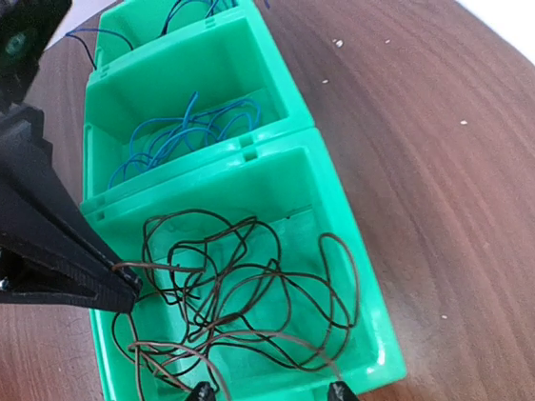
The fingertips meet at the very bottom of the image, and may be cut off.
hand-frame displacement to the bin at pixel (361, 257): right 3.7 cm, up 2.4 cm, forward 5.0 cm
